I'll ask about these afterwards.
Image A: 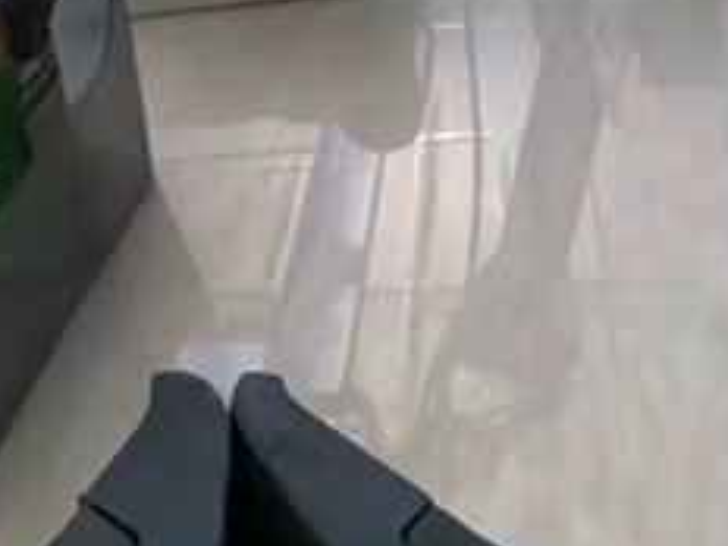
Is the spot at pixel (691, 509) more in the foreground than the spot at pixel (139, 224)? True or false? True
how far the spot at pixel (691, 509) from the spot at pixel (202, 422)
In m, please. About 0.215 m
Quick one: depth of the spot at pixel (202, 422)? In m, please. About 0.091 m
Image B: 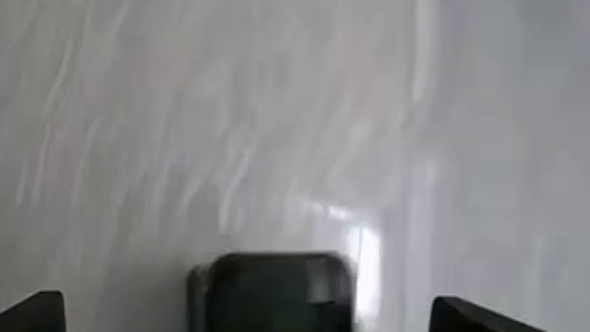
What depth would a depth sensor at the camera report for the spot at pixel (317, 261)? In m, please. About 0.123 m
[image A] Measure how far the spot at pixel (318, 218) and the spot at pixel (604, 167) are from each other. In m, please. About 0.108 m
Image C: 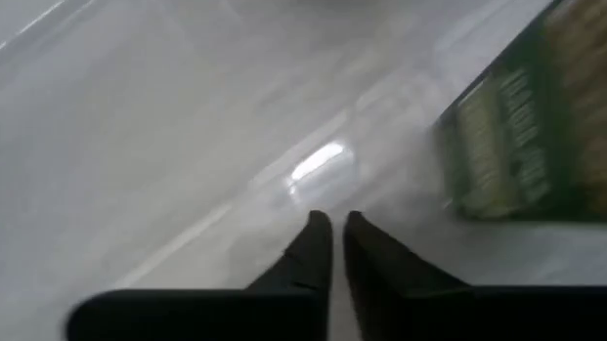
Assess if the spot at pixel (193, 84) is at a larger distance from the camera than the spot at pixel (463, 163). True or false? True
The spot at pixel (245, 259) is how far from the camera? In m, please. About 0.136 m
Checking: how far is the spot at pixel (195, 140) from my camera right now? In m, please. About 0.144 m
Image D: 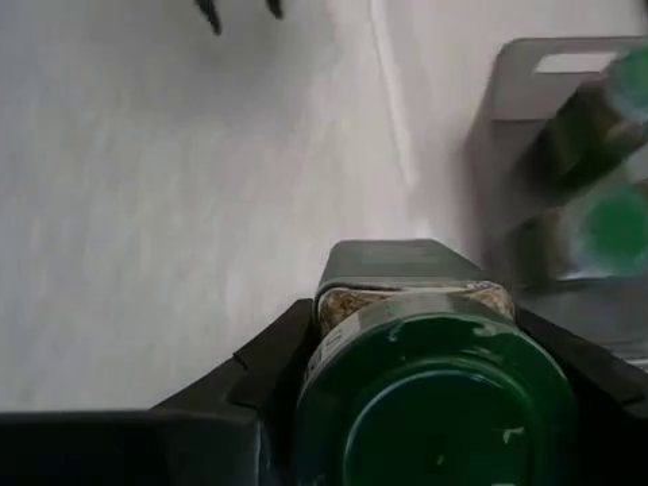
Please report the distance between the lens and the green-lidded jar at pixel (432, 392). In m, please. About 0.064 m
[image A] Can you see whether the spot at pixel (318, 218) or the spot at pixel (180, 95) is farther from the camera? The spot at pixel (180, 95)
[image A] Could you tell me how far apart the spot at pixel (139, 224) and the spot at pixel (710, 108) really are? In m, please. About 0.230 m
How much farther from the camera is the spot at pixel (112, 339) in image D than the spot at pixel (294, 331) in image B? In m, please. 0.170 m
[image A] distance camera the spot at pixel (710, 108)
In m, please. About 0.438 m
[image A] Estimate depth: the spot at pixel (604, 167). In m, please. About 0.414 m
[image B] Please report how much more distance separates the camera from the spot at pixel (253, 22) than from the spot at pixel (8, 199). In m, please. About 0.030 m
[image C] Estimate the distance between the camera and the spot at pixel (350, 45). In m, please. About 0.147 m
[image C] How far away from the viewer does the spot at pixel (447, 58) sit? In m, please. About 0.145 m
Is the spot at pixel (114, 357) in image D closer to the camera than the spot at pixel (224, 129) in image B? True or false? False
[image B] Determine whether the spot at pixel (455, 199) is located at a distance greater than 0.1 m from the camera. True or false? True
